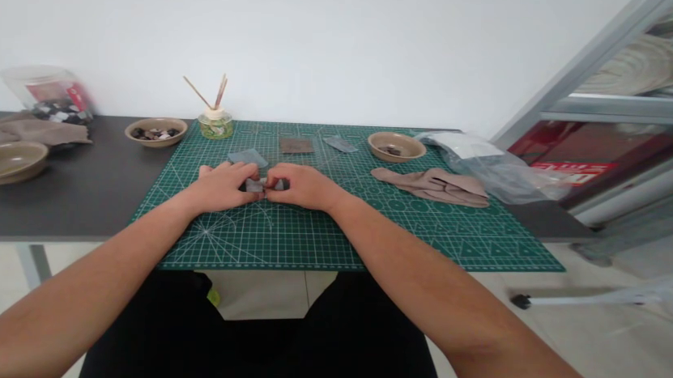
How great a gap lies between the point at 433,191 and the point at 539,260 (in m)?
0.169

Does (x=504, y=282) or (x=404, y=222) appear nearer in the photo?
(x=404, y=222)

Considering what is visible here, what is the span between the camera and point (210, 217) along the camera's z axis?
357 mm

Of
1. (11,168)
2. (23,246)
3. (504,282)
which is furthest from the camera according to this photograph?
(504,282)

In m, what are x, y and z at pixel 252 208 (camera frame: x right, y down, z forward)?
(-0.128, 0.042, 0.383)

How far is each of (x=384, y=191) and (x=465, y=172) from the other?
0.174 metres

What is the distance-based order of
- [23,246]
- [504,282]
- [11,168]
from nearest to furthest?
[11,168] → [23,246] → [504,282]

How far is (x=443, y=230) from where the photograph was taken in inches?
17.36

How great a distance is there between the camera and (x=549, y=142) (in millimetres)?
1644

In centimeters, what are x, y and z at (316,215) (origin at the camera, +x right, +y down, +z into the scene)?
(-3.2, 5.3, 40.4)

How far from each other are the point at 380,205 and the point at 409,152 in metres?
0.192

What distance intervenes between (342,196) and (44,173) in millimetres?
494

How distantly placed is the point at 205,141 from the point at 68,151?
0.821 feet

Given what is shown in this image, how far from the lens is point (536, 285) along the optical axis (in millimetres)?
1336

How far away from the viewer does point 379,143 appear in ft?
1.851

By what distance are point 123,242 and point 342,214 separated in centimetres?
26.5

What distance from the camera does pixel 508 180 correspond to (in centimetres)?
55.2

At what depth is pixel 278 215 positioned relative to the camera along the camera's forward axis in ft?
1.269

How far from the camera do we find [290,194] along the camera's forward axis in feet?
1.210

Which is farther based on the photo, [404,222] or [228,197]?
[404,222]

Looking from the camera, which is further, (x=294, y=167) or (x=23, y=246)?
(x=23, y=246)

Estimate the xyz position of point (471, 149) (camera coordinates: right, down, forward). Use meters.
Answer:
(0.260, -0.109, 0.554)

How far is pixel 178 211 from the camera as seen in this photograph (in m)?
0.296
